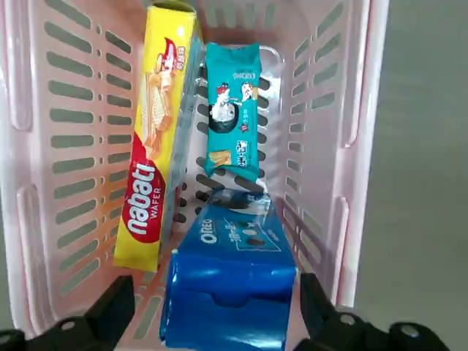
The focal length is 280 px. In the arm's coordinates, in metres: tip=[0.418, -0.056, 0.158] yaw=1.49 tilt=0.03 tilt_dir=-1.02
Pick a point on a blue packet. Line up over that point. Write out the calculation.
Blue packet: at (230, 281)
Going straight down, the gripper lands at: (219, 275)
Error right in the picture ~ 0.006 m
Error up in the picture ~ 0.008 m (measured in the arm's xy plane; from this camera angle, the point appears below the landing spot)
Picture right, in the arm's axes = (cos(yaw), sin(yaw)) = (cos(1.49), sin(1.49)) = (0.081, 0.997)
Picture up, in the arm's axes = (-sin(yaw), cos(yaw)) = (-0.997, 0.081)
Move = error right * picture right + error up * picture up = 0.006 * (0.081, 0.997) + 0.008 * (-0.997, 0.081) = (-0.007, 0.007) m
Target = tip + move = (0.418, -0.056) + (-0.007, 0.007) = (0.411, -0.049) m
Distance to move = sqrt((-0.007)**2 + 0.007**2) = 0.010 m
Lined up already (within 0.02 m)? 0.010 < 0.02, so yes
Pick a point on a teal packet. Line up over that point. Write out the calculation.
Teal packet: at (232, 109)
Going straight down, the gripper lands at: (219, 275)
Error right in the picture ~ 0.003 m
Error up in the picture ~ 0.102 m
Picture right, in the arm's axes = (cos(yaw), sin(yaw)) = (cos(1.49), sin(1.49)) = (0.081, 0.997)
Picture up, in the arm's axes = (-sin(yaw), cos(yaw)) = (-0.997, 0.081)
Move = error right * picture right + error up * picture up = 0.003 * (0.081, 0.997) + 0.102 * (-0.997, 0.081) = (-0.101, 0.011) m
Target = tip + move = (0.418, -0.056) + (-0.101, 0.011) = (0.317, -0.045) m
Distance to move = sqrt((-0.101)**2 + 0.011**2) = 0.102 m
Lined up already (within 0.02 m)? 0.102 >= 0.02, so no
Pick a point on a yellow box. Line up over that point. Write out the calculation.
Yellow box: at (155, 132)
Going straight down, the gripper lands at: (219, 275)
Error right in the picture ~ -0.050 m
Error up in the picture ~ 0.080 m
Picture right, in the arm's axes = (cos(yaw), sin(yaw)) = (cos(1.49), sin(1.49)) = (0.081, 0.997)
Picture up, in the arm's axes = (-sin(yaw), cos(yaw)) = (-0.997, 0.081)
Move = error right * picture right + error up * picture up = -0.050 * (0.081, 0.997) + 0.080 * (-0.997, 0.081) = (-0.084, -0.043) m
Target = tip + move = (0.418, -0.056) + (-0.084, -0.043) = (0.334, -0.099) m
Distance to move = sqrt((-0.084)**2 + (-0.043)**2) = 0.094 m
Lined up already (within 0.02 m)? 0.094 >= 0.02, so no
